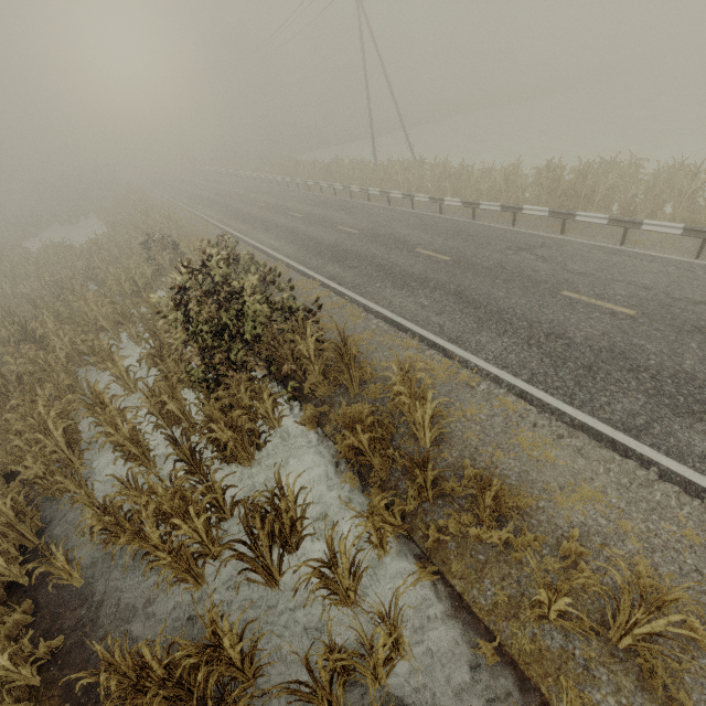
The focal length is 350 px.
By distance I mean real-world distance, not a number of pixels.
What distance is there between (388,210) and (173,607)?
60.8 feet

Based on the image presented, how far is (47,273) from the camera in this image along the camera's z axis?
1741 centimetres

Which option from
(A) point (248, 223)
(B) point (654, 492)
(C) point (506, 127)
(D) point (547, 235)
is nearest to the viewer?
(B) point (654, 492)

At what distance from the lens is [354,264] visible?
14023 mm

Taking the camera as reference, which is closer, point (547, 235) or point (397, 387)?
point (397, 387)

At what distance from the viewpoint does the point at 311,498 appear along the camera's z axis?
6941 millimetres

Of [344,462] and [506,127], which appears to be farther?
[506,127]

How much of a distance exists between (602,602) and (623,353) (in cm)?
505

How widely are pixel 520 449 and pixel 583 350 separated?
10.0ft

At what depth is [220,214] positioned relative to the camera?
26.1 meters

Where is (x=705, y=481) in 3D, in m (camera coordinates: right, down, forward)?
(5.27, 1.92, 5.27)

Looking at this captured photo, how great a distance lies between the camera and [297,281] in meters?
14.1

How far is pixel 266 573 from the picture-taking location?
17.5 ft

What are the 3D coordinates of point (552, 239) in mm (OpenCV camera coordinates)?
(7095, -4029, 12578)

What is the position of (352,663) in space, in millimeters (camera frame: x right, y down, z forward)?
(-6, 3371, 3832)

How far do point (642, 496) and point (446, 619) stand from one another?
3.52m

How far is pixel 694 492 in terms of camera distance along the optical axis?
5262mm

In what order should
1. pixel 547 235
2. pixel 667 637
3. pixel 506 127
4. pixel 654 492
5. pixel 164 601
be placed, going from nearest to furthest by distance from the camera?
pixel 667 637, pixel 654 492, pixel 164 601, pixel 547 235, pixel 506 127
